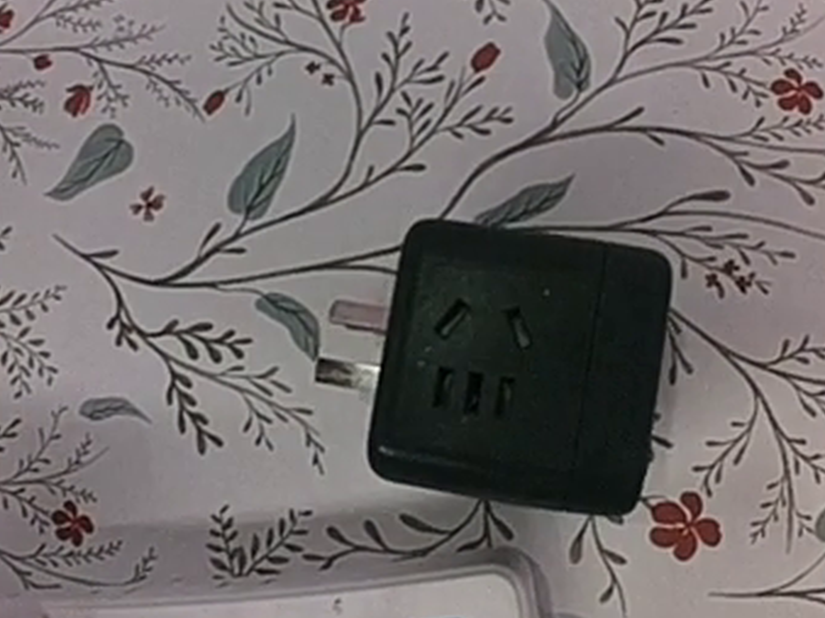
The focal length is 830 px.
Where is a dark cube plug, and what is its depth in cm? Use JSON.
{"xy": [525, 338], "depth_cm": 16.6}
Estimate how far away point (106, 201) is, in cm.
24.8
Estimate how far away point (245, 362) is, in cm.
23.2
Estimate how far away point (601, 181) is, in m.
0.229
